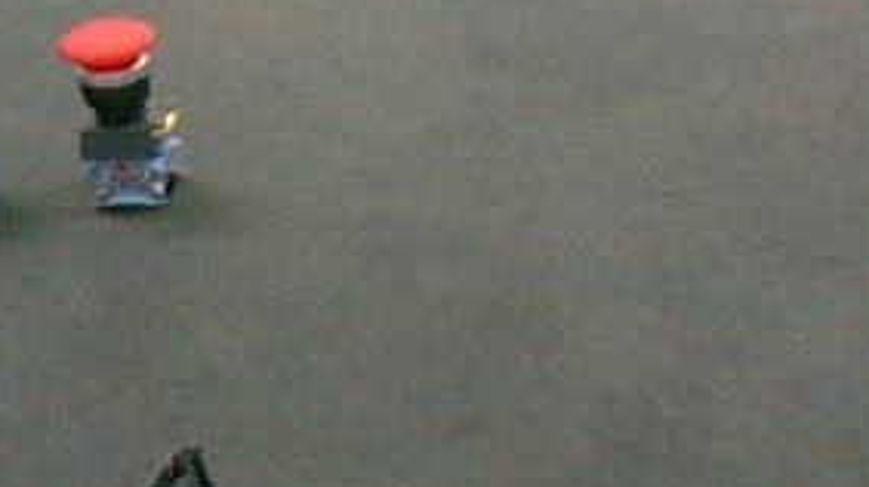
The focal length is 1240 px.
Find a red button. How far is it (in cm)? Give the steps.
Pixel: (103, 44)
Edge pixels: (60, 44), (155, 44)
Size in the image = 155 - 60 = 95 px
True size ≈ 3.8 cm
Distance = focal length * true size / size in the image = 1240 * 3.8 / 95 = 49.6 cm
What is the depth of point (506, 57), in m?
0.702
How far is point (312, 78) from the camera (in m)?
0.670
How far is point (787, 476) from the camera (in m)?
0.408
